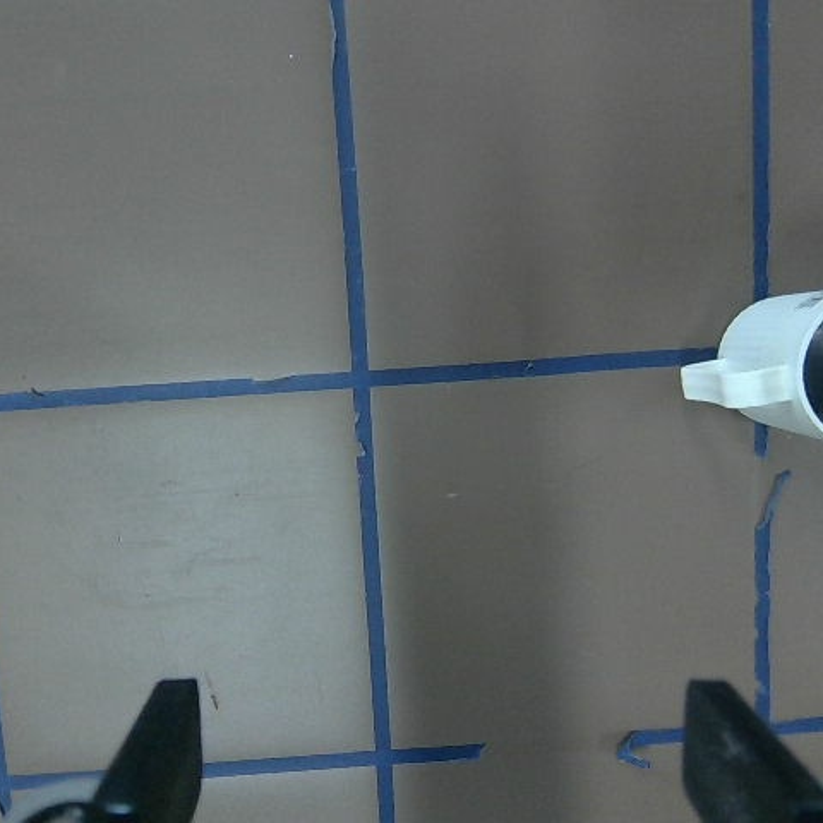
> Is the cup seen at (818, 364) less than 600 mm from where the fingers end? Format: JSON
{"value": true}
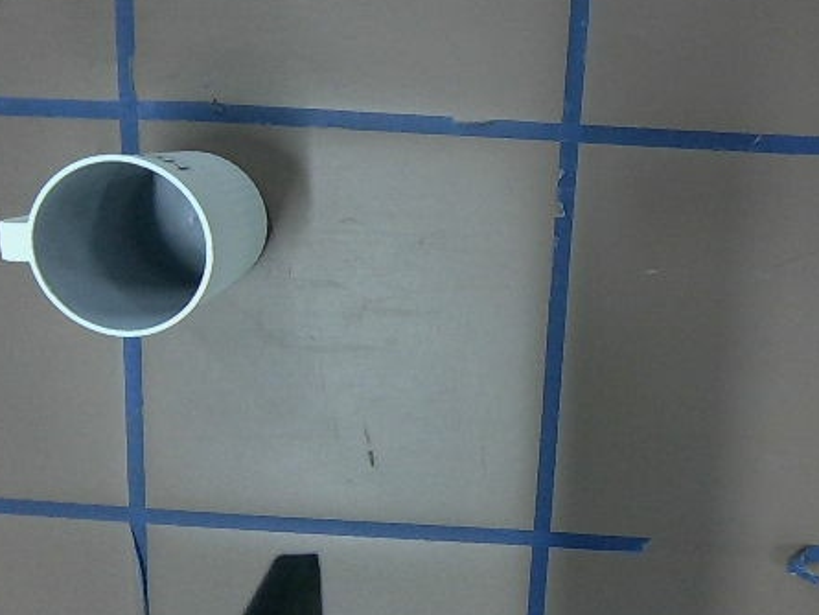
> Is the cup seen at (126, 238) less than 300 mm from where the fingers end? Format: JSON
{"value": false}
